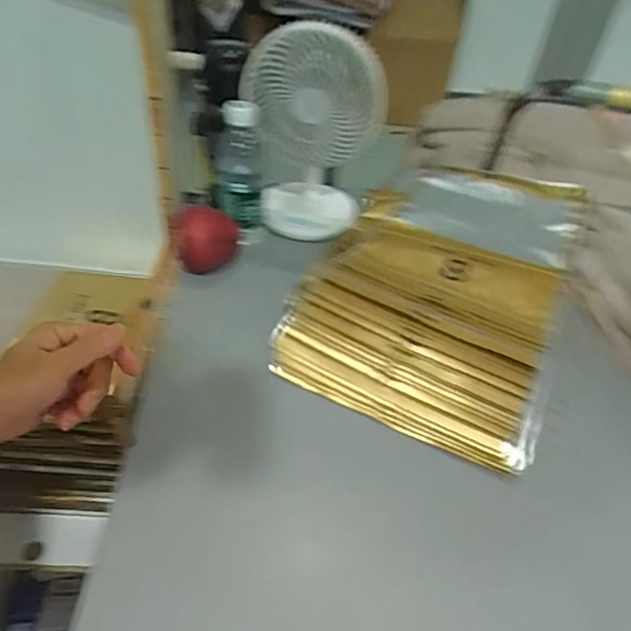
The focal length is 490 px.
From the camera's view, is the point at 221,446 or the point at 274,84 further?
the point at 274,84

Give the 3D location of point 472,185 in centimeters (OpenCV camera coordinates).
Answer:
(23.6, -19.5, 74.1)

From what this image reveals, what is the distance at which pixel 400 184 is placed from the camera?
79.8 cm

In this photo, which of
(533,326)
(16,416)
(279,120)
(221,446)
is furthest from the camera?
(279,120)

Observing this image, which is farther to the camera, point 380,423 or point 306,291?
point 306,291

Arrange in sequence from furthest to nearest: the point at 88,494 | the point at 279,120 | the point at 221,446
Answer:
the point at 88,494, the point at 279,120, the point at 221,446

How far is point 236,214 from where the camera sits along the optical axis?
63.4 centimetres

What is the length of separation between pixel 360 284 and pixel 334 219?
0.180 metres

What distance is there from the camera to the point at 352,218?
69.3 cm

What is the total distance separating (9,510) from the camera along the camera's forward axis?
0.730 m

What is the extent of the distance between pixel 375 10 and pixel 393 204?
139.8 cm

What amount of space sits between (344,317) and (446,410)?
13.6cm

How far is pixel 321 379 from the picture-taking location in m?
0.487

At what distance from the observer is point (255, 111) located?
582 mm

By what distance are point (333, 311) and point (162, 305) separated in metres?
0.200

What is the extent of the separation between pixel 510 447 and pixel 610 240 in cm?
34.4

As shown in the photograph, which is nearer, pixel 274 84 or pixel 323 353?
pixel 323 353

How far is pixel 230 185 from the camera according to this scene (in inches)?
23.98

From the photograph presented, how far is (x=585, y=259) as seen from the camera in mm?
605

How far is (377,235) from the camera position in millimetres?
653

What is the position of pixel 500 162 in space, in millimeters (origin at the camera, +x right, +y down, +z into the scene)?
(361, -299, 965)

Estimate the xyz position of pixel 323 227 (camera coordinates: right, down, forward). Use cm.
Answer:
(1.1, -11.9, 66.8)

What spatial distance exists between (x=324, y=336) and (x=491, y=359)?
0.545ft
